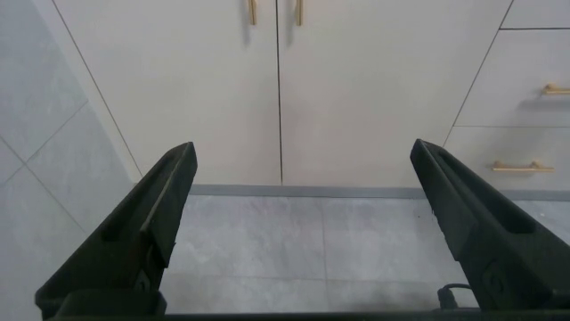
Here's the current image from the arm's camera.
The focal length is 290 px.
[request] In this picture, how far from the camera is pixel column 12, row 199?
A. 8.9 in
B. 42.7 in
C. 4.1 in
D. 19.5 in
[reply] D
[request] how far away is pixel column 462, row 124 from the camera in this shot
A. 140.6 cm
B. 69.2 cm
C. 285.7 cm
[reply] B
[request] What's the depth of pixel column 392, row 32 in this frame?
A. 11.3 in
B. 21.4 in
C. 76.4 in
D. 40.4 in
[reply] B
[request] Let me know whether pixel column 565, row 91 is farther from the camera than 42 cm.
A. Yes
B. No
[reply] A
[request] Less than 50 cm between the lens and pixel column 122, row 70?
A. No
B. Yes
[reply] A
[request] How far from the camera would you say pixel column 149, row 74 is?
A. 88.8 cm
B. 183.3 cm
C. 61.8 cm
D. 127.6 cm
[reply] C
